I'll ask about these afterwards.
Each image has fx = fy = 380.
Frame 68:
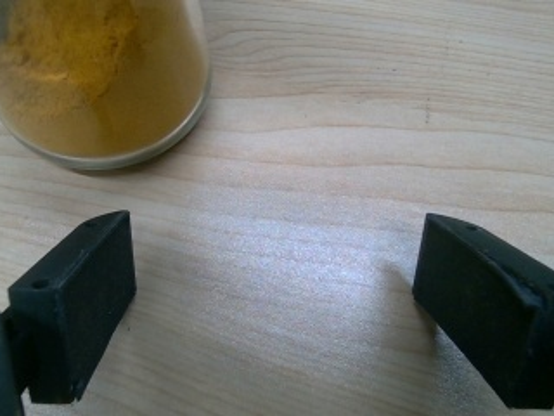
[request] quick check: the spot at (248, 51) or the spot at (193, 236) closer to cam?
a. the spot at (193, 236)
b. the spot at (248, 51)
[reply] a
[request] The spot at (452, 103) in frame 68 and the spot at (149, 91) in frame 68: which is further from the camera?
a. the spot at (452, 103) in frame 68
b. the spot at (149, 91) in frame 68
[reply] a
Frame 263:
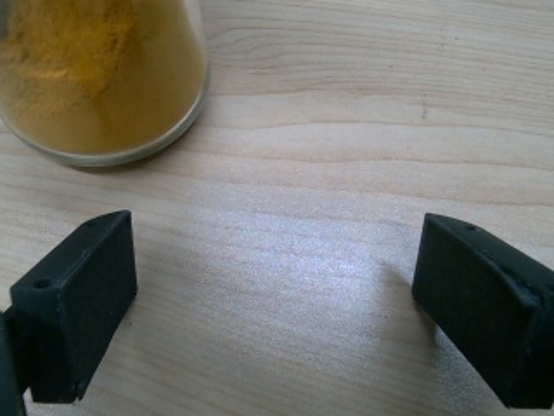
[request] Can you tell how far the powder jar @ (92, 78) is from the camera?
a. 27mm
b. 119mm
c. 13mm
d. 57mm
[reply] b
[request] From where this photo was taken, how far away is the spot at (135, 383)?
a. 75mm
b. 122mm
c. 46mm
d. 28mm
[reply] b
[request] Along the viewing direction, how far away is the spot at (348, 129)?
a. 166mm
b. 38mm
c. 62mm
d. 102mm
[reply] a
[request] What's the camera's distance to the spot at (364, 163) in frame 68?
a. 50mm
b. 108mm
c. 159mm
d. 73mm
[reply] c
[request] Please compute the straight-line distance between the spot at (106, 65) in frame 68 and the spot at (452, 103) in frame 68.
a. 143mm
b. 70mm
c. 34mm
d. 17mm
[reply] a
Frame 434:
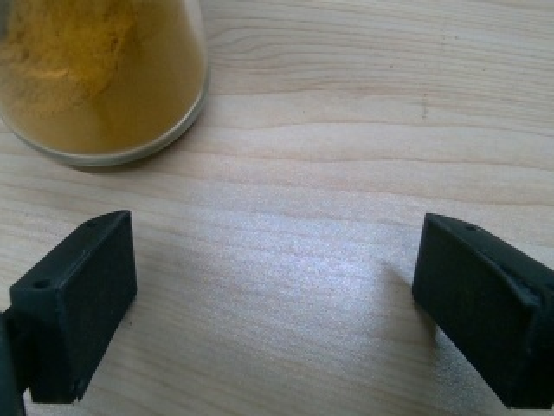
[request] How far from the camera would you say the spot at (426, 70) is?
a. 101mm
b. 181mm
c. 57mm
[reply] b
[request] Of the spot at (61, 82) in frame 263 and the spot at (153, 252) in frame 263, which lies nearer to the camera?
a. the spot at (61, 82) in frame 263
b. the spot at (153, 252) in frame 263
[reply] a
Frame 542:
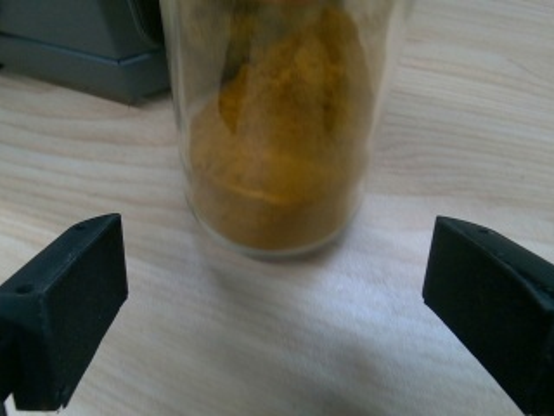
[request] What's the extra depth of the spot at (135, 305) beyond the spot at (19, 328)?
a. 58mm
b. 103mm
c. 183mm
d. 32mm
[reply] a
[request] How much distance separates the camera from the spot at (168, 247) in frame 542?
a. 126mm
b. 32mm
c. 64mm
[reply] a
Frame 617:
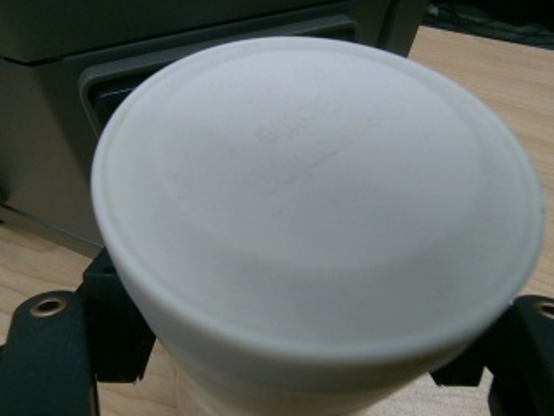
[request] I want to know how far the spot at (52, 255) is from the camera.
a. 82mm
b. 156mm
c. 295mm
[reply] b
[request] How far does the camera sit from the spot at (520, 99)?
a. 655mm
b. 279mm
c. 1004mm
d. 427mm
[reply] b
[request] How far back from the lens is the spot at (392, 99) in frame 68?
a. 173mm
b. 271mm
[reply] a
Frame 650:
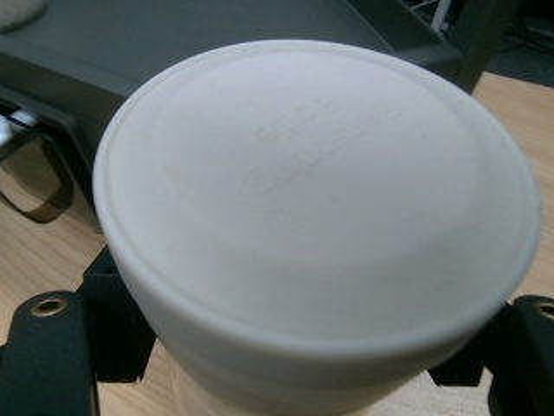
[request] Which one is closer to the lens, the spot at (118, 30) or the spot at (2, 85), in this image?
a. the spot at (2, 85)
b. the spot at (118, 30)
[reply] a
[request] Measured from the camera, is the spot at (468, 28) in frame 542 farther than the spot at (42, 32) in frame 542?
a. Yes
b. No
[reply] a
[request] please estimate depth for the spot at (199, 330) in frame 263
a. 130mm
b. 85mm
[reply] a
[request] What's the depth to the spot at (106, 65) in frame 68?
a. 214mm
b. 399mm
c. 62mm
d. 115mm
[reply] d
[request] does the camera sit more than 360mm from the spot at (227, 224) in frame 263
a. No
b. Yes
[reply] a
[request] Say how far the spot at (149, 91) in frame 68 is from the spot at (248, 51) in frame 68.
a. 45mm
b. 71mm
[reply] b
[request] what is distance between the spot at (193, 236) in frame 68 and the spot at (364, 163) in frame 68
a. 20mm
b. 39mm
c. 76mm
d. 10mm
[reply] c
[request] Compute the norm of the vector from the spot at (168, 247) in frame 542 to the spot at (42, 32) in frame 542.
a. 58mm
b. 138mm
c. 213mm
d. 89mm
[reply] d
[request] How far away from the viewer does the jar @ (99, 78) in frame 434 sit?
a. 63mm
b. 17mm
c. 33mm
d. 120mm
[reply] d
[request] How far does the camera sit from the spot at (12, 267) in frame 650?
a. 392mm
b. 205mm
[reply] b
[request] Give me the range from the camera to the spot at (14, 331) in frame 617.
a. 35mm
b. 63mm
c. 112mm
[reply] b
